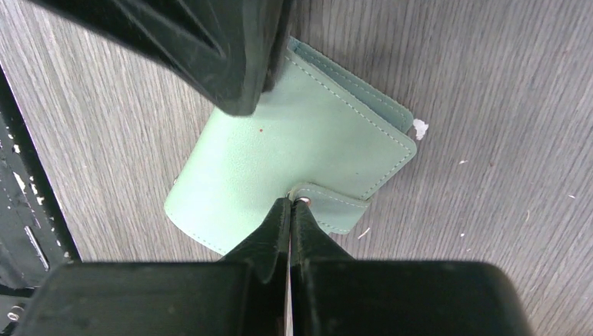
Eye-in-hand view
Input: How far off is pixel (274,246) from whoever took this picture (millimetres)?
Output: Approximately 90mm.
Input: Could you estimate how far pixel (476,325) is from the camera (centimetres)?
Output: Approximately 3.0cm.
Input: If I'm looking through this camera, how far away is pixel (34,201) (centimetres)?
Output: Approximately 19.1cm.
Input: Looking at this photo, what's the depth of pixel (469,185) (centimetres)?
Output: Approximately 15.7cm.
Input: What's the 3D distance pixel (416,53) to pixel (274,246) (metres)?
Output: Approximately 0.093m.
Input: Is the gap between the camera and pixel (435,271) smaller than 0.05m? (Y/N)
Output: Y.
